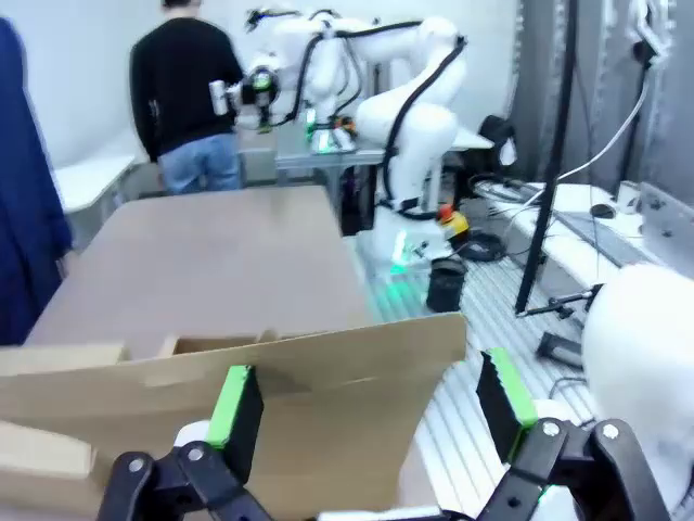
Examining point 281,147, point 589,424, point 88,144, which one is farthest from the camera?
point 88,144

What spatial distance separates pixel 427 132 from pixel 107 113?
3.080 metres

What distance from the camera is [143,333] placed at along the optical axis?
53.7 cm

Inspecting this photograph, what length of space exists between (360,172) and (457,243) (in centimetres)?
144.4

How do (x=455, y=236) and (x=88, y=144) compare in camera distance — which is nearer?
(x=455, y=236)

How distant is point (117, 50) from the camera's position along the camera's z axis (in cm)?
260.3

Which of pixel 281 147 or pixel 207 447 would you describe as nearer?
pixel 207 447

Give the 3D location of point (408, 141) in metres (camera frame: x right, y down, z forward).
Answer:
(0.132, -0.268, 0.812)

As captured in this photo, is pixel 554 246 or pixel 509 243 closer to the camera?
pixel 554 246

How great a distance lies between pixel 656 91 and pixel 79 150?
14.340ft

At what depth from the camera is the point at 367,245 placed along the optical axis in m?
1.053

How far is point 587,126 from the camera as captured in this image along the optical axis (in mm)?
2564

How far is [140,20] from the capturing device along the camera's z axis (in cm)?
267.5

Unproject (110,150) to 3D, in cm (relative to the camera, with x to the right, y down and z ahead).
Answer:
(-141.8, -69.4, 199.1)

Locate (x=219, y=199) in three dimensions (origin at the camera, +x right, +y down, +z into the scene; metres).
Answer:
(-0.332, -0.175, 0.982)

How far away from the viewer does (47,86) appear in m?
1.959

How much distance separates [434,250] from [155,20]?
131.21 inches

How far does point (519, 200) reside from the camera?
1102 millimetres

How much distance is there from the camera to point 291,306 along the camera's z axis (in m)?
0.612

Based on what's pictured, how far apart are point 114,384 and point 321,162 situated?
72.62 inches

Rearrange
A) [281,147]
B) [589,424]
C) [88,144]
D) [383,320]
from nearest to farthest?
[589,424], [383,320], [281,147], [88,144]

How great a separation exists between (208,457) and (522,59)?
4.023 m

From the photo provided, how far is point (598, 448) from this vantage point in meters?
0.074
